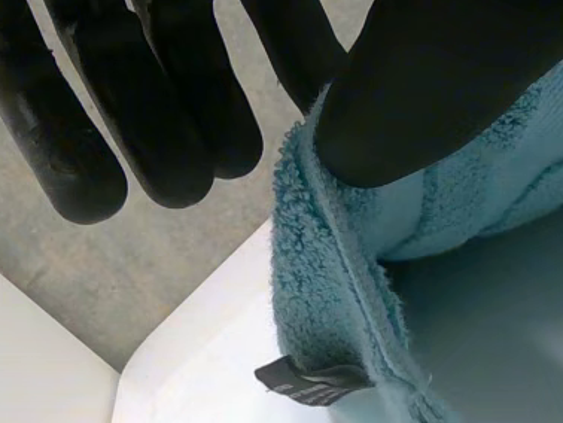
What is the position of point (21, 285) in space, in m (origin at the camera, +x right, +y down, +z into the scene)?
(-0.286, 0.081, 0.624)

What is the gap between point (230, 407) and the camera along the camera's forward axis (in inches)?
15.29

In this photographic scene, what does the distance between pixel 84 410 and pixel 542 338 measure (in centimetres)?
44.1

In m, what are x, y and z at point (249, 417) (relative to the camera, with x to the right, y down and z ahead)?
(-0.020, 0.128, 0.361)

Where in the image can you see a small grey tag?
(309, 379)

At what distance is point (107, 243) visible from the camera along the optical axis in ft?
2.078

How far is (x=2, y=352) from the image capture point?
50.7 cm

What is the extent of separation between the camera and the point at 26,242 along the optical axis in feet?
2.026

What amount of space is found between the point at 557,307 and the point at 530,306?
0.012m

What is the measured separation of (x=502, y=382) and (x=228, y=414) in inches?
8.15

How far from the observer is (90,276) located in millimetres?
638

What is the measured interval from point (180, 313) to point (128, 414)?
0.442 ft

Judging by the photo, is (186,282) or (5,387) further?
(186,282)

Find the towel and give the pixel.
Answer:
[346,283]

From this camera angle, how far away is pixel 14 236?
61.4 cm

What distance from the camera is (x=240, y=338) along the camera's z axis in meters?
0.458

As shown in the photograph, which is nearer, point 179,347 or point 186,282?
point 179,347

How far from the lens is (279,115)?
634mm
